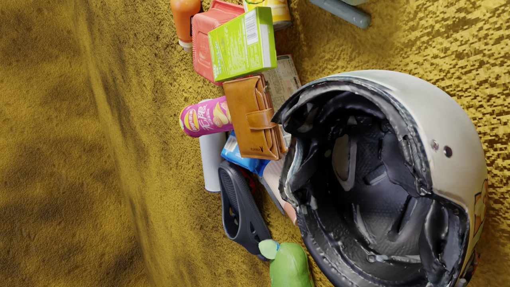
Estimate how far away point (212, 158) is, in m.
0.850
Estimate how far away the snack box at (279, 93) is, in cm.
58.8
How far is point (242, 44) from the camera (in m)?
0.554
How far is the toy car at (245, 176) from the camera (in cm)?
84.3
